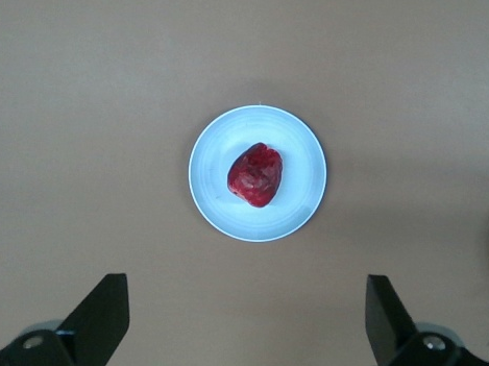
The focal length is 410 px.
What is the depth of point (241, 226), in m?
0.601
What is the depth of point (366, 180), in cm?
61.4
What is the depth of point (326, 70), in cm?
60.2
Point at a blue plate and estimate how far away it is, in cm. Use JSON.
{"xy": [249, 125], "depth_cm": 59.6}
